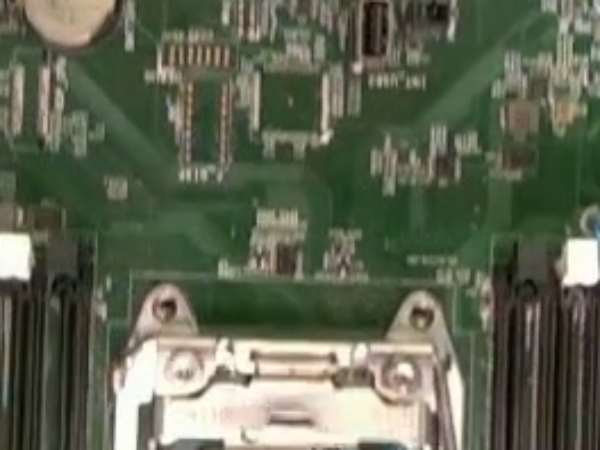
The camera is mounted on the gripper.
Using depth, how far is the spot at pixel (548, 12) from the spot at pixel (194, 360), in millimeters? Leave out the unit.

109

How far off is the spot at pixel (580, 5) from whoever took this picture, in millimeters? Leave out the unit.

199

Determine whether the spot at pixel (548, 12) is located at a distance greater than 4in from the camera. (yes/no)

yes

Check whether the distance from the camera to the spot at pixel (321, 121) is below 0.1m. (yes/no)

no

